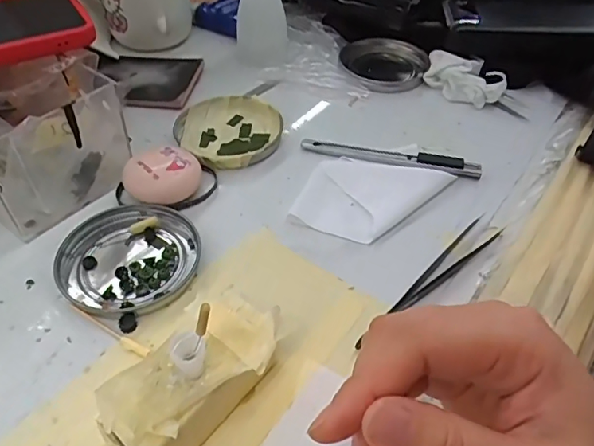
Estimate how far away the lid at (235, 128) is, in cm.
38.0
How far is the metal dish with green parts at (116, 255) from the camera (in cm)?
29.5
